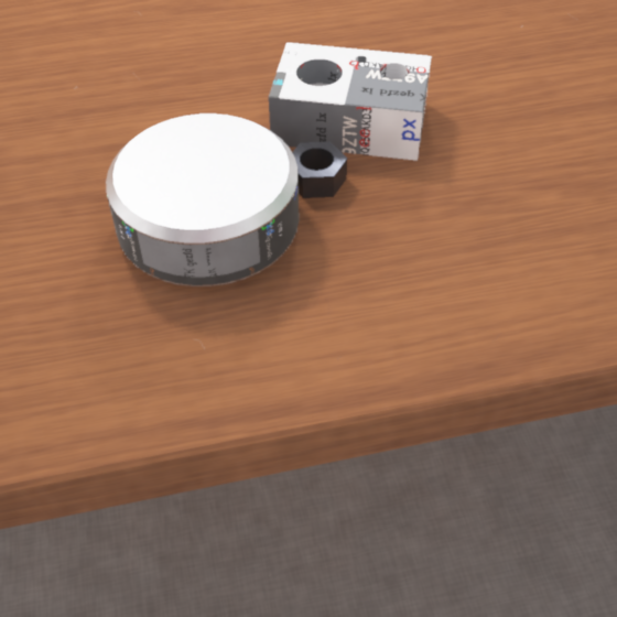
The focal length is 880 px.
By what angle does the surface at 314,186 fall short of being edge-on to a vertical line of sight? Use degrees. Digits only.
0
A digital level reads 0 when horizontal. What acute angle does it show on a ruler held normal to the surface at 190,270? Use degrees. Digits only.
0
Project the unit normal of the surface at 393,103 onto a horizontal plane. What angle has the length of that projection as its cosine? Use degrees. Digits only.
89
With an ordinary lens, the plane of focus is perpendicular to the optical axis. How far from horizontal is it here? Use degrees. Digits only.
40
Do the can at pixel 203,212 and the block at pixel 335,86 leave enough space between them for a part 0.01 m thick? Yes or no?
yes
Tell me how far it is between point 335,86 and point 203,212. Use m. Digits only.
0.11
